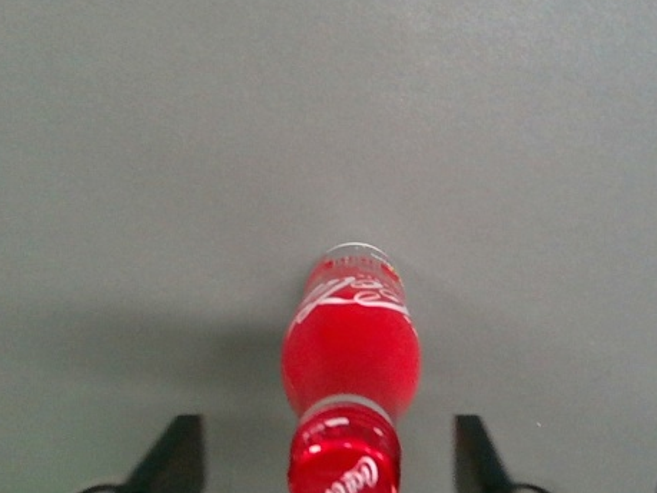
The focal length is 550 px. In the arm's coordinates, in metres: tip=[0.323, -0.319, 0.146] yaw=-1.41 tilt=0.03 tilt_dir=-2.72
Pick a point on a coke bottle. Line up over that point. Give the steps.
Coke bottle: at (351, 346)
Spot straight below the gripper: (321, 435)
Offset right in the picture ≈ 0.009 m
Offset up in the picture ≈ 0.018 m
Picture right, in the arm's axes = (cos(yaw), sin(yaw)) = (cos(-1.41), sin(-1.41)) = (0.160, -0.987)
Picture up, in the arm's axes = (-sin(yaw), cos(yaw)) = (0.987, 0.160)
Move = offset right × picture right + offset up × picture up = 0.009 × (0.160, -0.987) + 0.018 × (0.987, 0.160) = (0.019, -0.006) m
New position = tip + move = (0.323, -0.319) + (0.019, -0.006) = (0.342, -0.325) m
Distance to move = √(0.019² + (-0.006)²) = 0.01992 m
Already lined up (within 0.02 m)? 0.01992 < 0.02, so yes
